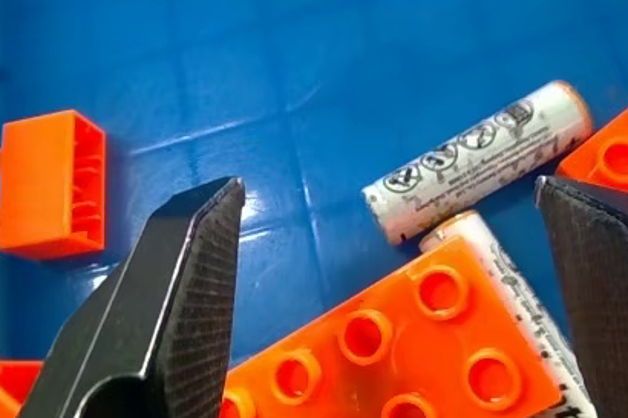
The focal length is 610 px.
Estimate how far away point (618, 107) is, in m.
0.141
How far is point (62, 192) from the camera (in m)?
0.140
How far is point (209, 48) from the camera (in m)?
0.168
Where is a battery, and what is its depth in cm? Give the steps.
Location: (541, 126)
Edges: (377, 219), (583, 103)
Size in pixels = √((583 - 377)² + (219 - 103)²) = 236 px
Physical size ≈ 5.2 cm
Depth = focal length · physical size / size in pixels = 610 · 5.2 / 236 = 13.4 cm
